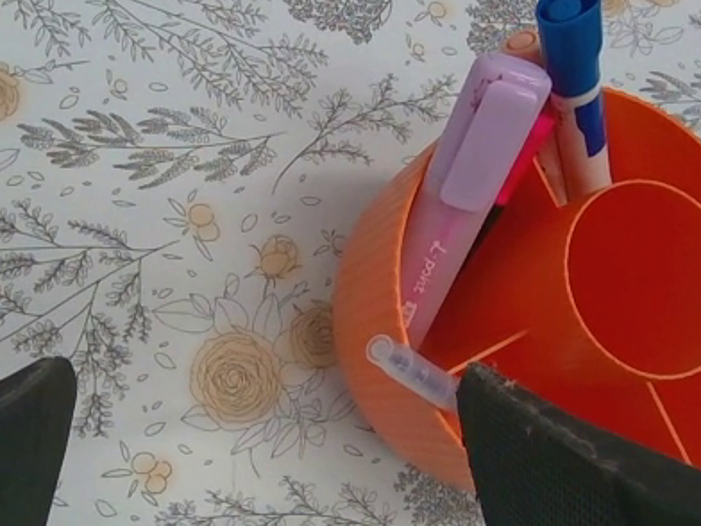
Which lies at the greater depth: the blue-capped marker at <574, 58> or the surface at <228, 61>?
The surface at <228, 61>
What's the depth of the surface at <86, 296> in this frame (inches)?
11.0 in
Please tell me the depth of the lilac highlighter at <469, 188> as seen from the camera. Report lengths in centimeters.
22.1 cm
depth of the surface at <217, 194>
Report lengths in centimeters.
30.6 cm
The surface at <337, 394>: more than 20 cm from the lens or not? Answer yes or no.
Yes
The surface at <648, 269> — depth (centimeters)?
25.2 cm
